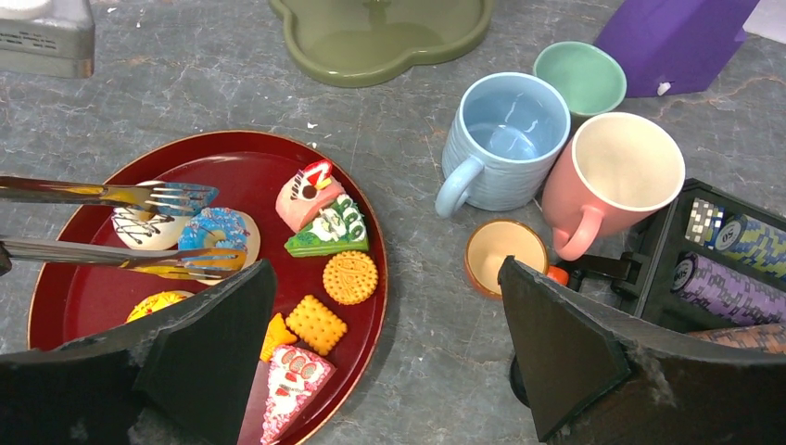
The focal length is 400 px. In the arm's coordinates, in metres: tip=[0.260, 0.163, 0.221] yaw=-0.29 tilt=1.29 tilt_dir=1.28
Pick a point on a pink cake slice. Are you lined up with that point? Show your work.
Pink cake slice: pixel (307, 195)
Where the gripper would land if lowered vertically: (392, 338)
Offset right in the picture ≈ -0.071 m
Offset up in the picture ≈ 0.109 m
Picture right, in the arm's axes = (cos(yaw), sin(yaw)) = (cos(-0.29), sin(-0.29)) = (0.958, -0.286)
Picture up, in the arm's axes = (-sin(yaw), cos(yaw)) = (0.286, 0.958)
Move = offset right × picture right + offset up × picture up = -0.071 × (0.958, -0.286) + 0.109 × (0.286, 0.958) = (-0.037, 0.125) m
Target = tip + move = (0.260, 0.163) + (-0.037, 0.125) = (0.223, 0.288) m
Distance to move = √((-0.037)² + 0.125²) = 0.130 m
Lined up (within 0.02 m)? 0.130 ≥ 0.02, so no
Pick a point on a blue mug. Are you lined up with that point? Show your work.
Blue mug: pixel (512, 122)
Where the gripper would land if lowered vertically: (392, 338)
Offset right in the picture ≈ 0.114 m
Offset up in the picture ≈ 0.193 m
Picture right, in the arm's axes = (cos(yaw), sin(yaw)) = (cos(-0.29), sin(-0.29)) = (0.958, -0.286)
Picture up, in the arm's axes = (-sin(yaw), cos(yaw)) = (0.286, 0.958)
Move = offset right × picture right + offset up × picture up = 0.114 × (0.958, -0.286) + 0.193 × (0.286, 0.958) = (0.164, 0.152) m
Target = tip + move = (0.260, 0.163) + (0.164, 0.152) = (0.424, 0.315) m
Distance to move = √(0.164² + 0.152²) = 0.224 m
Lined up (within 0.02 m)? 0.224 ≥ 0.02, so no
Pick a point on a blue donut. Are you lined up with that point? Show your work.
Blue donut: pixel (214, 229)
Where the gripper would land if lowered vertically: (392, 338)
Offset right in the picture ≈ -0.154 m
Offset up in the picture ≈ 0.087 m
Picture right, in the arm's axes = (cos(yaw), sin(yaw)) = (cos(-0.29), sin(-0.29)) = (0.958, -0.286)
Picture up, in the arm's axes = (-sin(yaw), cos(yaw)) = (0.286, 0.958)
Move = offset right × picture right + offset up × picture up = -0.154 × (0.958, -0.286) + 0.087 × (0.286, 0.958) = (-0.123, 0.127) m
Target = tip + move = (0.260, 0.163) + (-0.123, 0.127) = (0.137, 0.290) m
Distance to move = √((-0.123)² + 0.127²) = 0.177 m
Lined up (within 0.02 m)? 0.177 ≥ 0.02, so no
